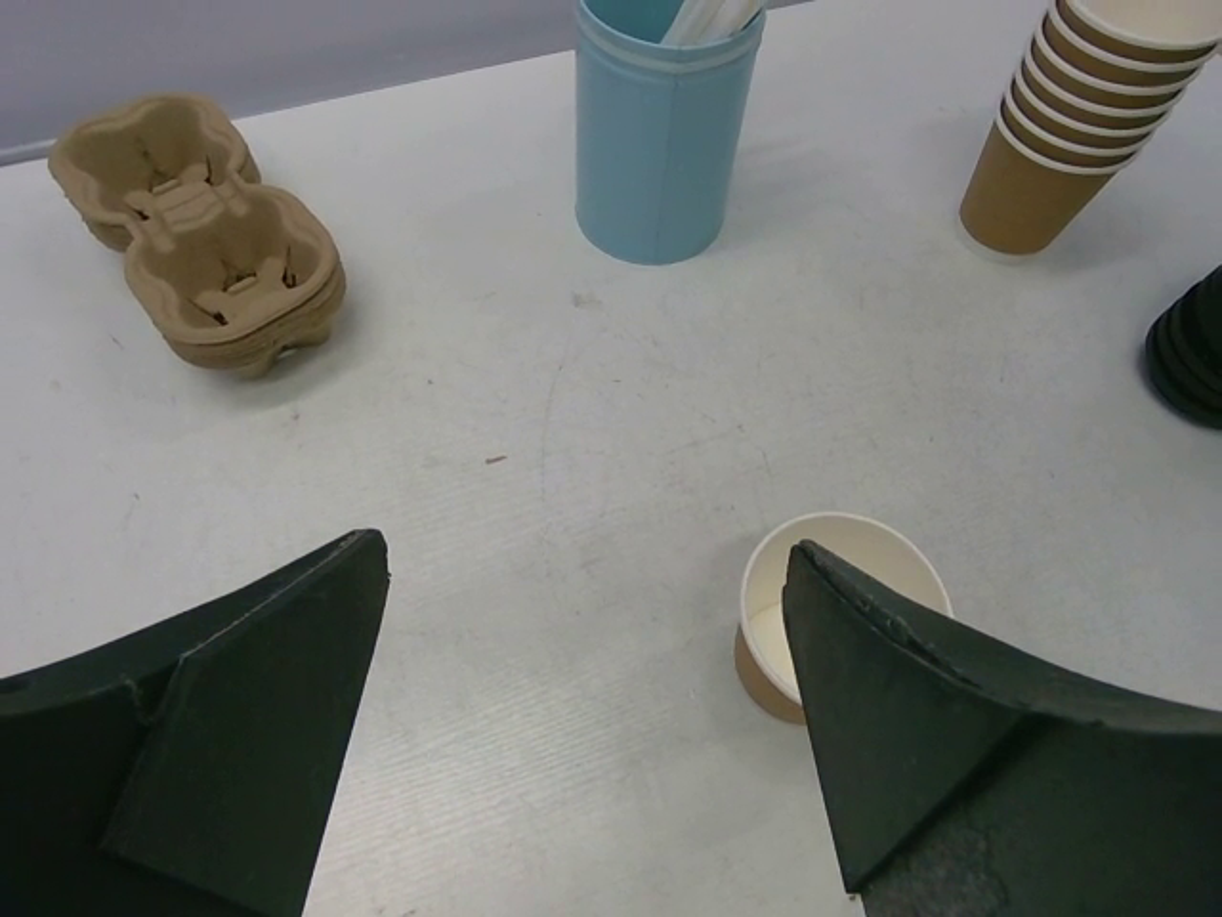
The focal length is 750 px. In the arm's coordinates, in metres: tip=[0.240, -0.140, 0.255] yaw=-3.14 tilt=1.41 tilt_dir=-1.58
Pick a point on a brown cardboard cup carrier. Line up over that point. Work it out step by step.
Brown cardboard cup carrier: pixel (235, 272)
Spot straight below the gripper: (580, 754)
Gap right in the picture ≈ -0.210 m
Gap up in the picture ≈ 0.252 m
Picture right, in the arm's axes = (cos(yaw), sin(yaw)) = (cos(-3.14), sin(-3.14)) = (-1.000, -0.002)
Picture up, in the arm's axes = (-sin(yaw), cos(yaw)) = (0.002, -1.000)
Move = gap right × picture right + gap up × picture up = -0.210 × (-1.000, -0.002) + 0.252 × (0.002, -1.000) = (0.211, -0.252) m
Goal = tip + move = (0.240, -0.140) + (0.211, -0.252) = (0.451, -0.392) m
Length of the move = √(0.211² + (-0.252)²) = 0.329 m
Lined up before the move (within 0.02 m)? 0.329 ≥ 0.02, so no
